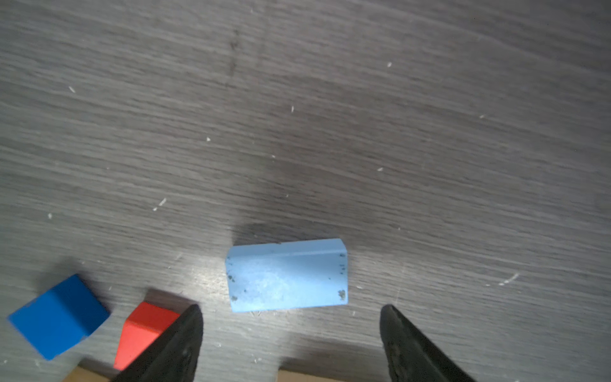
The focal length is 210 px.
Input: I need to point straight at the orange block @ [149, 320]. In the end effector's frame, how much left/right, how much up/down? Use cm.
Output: left by 7.7 centimetres and down by 2.2 centimetres
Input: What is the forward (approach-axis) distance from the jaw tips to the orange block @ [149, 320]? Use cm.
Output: 1.3 centimetres
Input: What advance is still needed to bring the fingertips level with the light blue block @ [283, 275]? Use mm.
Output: 15 millimetres
